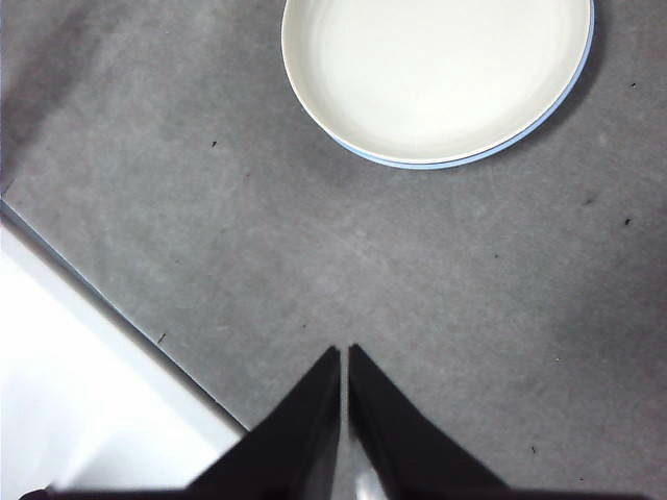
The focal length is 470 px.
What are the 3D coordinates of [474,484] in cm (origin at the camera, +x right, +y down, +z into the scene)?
(1.9, 3.3, 6.7)

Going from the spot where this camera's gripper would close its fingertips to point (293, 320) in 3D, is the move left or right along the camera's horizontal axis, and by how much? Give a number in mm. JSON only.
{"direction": "left", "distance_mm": 35}

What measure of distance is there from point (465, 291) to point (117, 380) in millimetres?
266

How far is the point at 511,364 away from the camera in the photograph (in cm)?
28.9

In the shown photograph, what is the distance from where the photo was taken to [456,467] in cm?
7.1

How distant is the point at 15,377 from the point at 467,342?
0.360 m

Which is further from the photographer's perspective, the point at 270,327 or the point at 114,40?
the point at 114,40

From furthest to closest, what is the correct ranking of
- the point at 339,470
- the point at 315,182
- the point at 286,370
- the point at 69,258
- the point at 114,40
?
the point at 114,40, the point at 69,258, the point at 315,182, the point at 286,370, the point at 339,470

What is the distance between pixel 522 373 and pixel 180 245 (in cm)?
26.2

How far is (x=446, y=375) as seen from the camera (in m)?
0.298

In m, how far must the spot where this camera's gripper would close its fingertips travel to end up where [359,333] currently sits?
0.197

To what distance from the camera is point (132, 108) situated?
0.409 m

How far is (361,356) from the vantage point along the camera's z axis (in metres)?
0.114

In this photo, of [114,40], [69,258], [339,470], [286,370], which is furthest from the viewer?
[114,40]

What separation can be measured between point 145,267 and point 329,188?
16.1cm

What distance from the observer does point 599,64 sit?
311 mm

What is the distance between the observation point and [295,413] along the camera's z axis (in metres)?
0.087

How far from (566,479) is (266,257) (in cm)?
23.7

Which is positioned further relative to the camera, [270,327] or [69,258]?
[69,258]

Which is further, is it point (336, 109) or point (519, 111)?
point (336, 109)

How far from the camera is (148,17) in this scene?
16.72 inches

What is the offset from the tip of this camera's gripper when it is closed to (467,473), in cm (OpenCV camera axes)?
(1.7, 0.3, -5.4)

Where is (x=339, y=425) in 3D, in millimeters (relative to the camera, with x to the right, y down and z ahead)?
(-1, 43, 115)

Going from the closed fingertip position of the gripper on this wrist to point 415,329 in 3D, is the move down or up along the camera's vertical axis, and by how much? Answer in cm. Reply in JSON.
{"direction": "down", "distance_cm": 2.4}

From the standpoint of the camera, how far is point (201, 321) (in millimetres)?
352

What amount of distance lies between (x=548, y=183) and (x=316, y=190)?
15.9cm

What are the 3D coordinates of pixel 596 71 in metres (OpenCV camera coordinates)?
(0.168, -0.117, 0.311)
